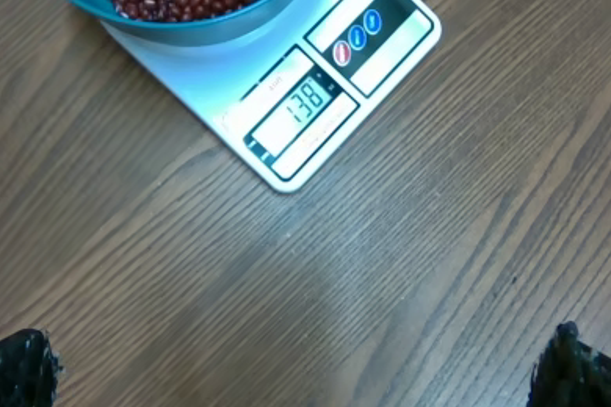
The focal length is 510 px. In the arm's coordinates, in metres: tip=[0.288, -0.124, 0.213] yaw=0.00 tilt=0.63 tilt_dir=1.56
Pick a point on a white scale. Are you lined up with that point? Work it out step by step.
White scale: pixel (281, 86)
Going straight down, the gripper lands at: (297, 298)
Error right in the image ≈ -0.011 m
Error up in the image ≈ 0.127 m
Image right, in the arm's axes = (cos(yaw), sin(yaw)) = (cos(0.00), sin(0.00)) = (1.000, 0.000)
Image up, in the arm's axes = (-sin(yaw), cos(yaw)) = (0.000, 1.000)
Move = error right × image right + error up × image up = -0.011 × (1.000, 0.000) + 0.127 × (0.000, 1.000) = (-0.011, 0.127) m
Goal = tip + move = (0.288, -0.124) + (-0.011, 0.127) = (0.277, 0.003) m
Length of the move = √((-0.011)² + 0.127²) = 0.127 m
Lined up (within 0.02 m)? 0.127 ≥ 0.02, so no
